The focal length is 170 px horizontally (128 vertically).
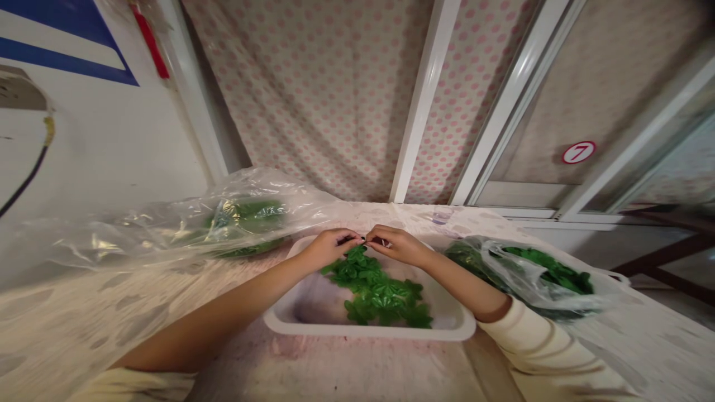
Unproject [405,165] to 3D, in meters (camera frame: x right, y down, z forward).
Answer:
(0.220, -0.188, 0.699)

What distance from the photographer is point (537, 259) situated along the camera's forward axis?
0.328 meters

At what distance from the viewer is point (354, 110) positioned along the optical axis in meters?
0.671

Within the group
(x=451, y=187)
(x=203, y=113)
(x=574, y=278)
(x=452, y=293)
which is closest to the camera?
(x=452, y=293)

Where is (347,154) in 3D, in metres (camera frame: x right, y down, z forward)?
(-0.012, -0.277, 0.774)

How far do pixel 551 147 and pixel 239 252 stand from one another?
121.3cm

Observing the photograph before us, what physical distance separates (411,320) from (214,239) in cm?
39.1

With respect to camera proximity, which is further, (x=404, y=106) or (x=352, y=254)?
(x=404, y=106)

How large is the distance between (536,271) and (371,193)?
2.358ft

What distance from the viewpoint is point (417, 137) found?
2.078 ft

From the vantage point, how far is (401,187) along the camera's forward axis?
2.458 ft

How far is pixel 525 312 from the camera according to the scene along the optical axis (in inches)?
8.92

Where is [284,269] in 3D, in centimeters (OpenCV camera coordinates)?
(-9.5, 13.0, 25.4)

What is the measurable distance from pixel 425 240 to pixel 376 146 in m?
0.525

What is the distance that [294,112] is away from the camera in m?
0.689

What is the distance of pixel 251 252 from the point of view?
0.379m

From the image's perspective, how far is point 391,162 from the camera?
0.789m

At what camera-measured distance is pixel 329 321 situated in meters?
0.279

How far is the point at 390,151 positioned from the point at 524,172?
0.649 metres

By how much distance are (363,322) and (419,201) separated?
30.92 inches

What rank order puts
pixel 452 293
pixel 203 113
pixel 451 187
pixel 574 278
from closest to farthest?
pixel 452 293 → pixel 574 278 → pixel 203 113 → pixel 451 187

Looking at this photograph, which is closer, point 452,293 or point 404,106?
point 452,293

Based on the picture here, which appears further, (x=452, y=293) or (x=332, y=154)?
(x=332, y=154)
